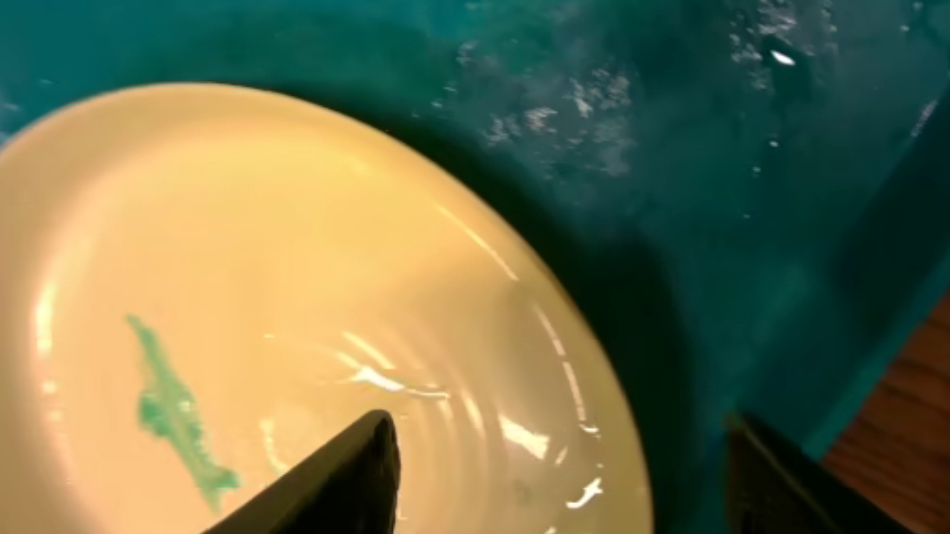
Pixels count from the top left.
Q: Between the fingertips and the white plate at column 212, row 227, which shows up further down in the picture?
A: the fingertips
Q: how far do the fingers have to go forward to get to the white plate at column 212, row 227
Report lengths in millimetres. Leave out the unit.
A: 58
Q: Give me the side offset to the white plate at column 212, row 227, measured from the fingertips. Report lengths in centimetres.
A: left by 8
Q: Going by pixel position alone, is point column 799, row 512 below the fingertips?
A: yes
